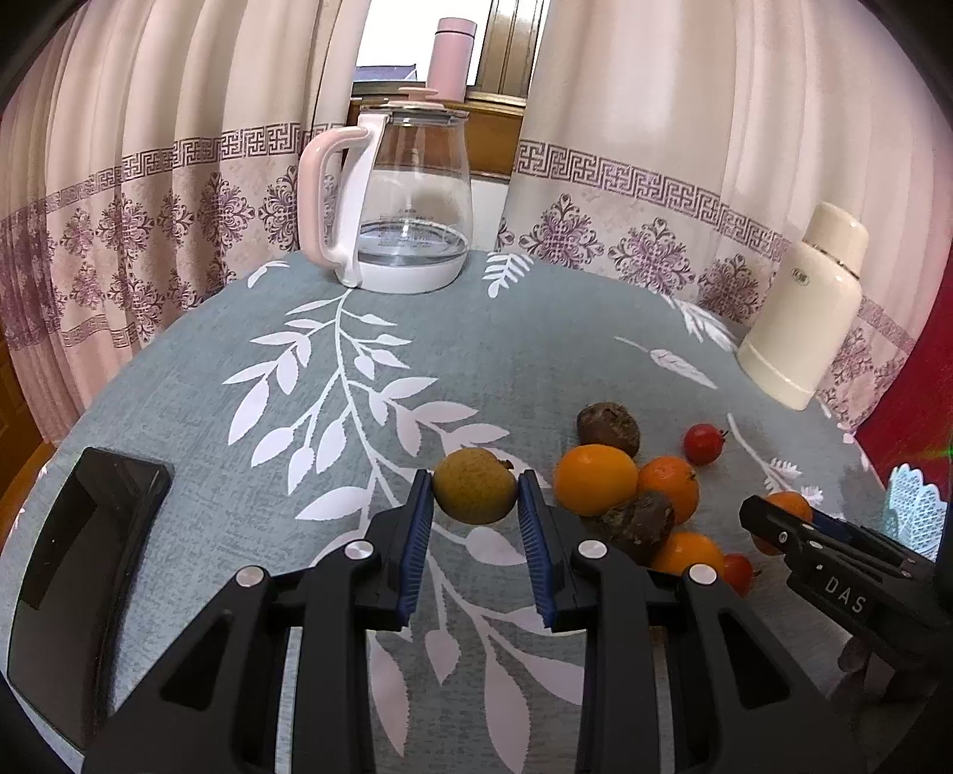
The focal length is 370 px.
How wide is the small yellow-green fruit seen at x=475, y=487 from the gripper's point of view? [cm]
3cm

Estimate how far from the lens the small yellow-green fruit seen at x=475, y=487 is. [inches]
4in

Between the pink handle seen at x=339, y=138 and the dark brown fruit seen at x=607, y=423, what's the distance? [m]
0.29m

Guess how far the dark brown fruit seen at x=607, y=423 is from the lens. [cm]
21cm

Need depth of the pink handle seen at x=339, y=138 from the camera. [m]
0.23m

